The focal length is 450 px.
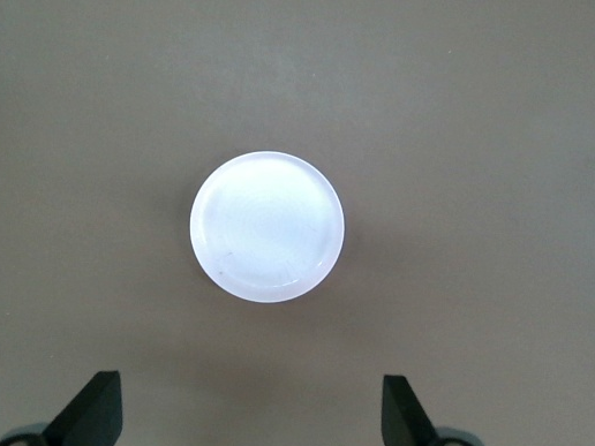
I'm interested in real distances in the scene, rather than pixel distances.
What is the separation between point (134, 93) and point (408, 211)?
360 millimetres

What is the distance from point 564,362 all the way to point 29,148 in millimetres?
737

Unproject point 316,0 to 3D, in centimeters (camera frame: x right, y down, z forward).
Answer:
(2.2, -25.5, 50.9)

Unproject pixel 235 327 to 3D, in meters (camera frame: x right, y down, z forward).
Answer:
(-0.080, 0.136, 0.576)

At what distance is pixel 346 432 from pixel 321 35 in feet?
1.683

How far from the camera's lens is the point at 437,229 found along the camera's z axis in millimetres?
562

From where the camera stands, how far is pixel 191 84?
1.708ft

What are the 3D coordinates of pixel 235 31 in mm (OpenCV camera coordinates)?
(-72, -221, 512)

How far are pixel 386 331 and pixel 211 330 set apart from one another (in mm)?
227

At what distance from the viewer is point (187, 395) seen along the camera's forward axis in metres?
0.589

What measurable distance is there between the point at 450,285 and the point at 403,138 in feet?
0.645

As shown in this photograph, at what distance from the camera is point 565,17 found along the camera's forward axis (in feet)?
1.714

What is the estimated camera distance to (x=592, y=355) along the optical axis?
1.965 ft

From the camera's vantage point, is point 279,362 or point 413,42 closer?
point 413,42

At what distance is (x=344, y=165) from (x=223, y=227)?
166 mm

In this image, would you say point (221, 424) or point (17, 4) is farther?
point (221, 424)

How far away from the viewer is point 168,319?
0.571 m

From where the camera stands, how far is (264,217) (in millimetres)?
548

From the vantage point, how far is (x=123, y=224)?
1.794ft

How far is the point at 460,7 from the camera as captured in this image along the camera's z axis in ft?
1.695
